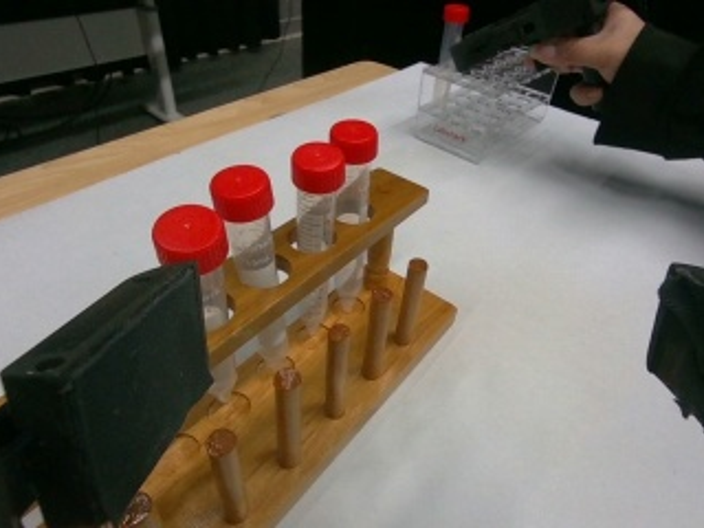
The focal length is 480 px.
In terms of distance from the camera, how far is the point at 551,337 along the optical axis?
29.5 cm

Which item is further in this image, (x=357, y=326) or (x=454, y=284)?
(x=454, y=284)

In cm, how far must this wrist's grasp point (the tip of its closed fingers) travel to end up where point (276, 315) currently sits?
9.4

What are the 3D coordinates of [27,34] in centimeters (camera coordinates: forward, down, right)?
(145.2, -67.2, -94.4)

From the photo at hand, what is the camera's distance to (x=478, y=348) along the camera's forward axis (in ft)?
0.94

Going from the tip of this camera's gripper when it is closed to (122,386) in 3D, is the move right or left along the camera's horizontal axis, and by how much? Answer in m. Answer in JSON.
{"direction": "left", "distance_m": 0.049}

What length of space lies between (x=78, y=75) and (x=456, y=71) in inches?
79.83

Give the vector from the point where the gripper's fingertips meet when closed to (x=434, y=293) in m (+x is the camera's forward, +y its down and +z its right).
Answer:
(0.185, 0.011, 0.035)

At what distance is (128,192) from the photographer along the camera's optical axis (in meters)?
0.39

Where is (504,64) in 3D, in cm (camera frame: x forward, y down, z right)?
(48.5, -20.6, 15.9)

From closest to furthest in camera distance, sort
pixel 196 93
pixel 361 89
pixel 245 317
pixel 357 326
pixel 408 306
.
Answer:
pixel 245 317 → pixel 408 306 → pixel 357 326 → pixel 361 89 → pixel 196 93

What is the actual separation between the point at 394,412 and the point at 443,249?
5.81 inches

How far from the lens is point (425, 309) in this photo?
0.29 metres

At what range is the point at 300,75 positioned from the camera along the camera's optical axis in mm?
2276

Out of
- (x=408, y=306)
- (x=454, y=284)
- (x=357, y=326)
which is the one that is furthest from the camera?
(x=454, y=284)

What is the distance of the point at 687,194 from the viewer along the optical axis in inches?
17.31

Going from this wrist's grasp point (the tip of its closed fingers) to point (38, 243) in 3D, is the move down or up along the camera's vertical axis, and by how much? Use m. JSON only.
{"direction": "up", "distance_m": 0.022}

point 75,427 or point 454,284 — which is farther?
point 454,284

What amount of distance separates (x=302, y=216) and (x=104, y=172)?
1.088ft

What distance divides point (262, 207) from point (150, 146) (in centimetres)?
38.0

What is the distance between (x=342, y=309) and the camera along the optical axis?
0.929ft

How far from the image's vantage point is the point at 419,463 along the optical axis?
23.0 centimetres

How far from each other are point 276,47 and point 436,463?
2690 mm

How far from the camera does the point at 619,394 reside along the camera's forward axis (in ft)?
0.86

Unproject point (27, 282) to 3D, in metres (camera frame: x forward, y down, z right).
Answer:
(0.311, 0.012, -0.203)

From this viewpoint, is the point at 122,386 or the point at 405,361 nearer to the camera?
the point at 122,386

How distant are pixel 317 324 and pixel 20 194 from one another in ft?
1.03
